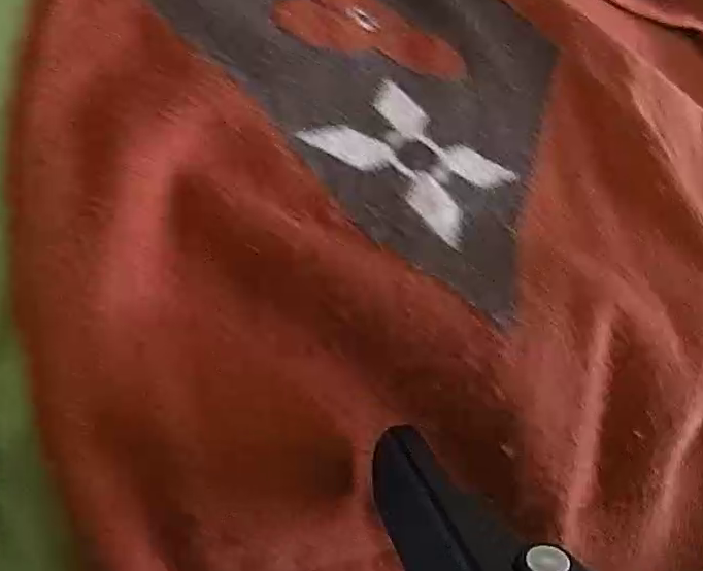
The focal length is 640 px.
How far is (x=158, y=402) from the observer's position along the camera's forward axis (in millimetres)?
114

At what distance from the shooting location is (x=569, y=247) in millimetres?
184

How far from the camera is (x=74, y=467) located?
0.330 feet

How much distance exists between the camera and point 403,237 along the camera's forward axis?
158 mm

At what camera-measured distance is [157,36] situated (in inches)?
6.28

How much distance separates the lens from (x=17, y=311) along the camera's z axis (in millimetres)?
111

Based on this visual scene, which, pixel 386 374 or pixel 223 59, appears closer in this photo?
pixel 386 374

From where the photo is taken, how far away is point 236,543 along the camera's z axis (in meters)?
0.11

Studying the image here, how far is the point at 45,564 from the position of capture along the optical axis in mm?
95

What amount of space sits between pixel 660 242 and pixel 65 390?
19.2 cm

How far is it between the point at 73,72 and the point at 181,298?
0.07 m

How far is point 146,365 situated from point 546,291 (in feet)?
0.36

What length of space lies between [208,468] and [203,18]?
128 millimetres

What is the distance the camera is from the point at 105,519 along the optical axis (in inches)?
3.89

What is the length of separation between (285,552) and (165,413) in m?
0.04

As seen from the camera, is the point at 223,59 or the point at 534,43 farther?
the point at 534,43

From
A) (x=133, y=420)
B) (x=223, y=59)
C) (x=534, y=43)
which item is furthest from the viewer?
(x=534, y=43)

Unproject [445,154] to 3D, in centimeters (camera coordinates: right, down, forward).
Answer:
(2.9, -3.8, 18.3)

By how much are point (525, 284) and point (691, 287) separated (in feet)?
0.27

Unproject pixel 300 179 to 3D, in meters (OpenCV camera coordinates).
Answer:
(-0.012, -0.026, 0.154)

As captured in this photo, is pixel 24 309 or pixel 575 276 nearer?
pixel 24 309

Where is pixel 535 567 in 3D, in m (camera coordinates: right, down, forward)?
(0.028, 0.038, 0.080)

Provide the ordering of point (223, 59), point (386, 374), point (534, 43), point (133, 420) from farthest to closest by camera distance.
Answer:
1. point (534, 43)
2. point (223, 59)
3. point (386, 374)
4. point (133, 420)
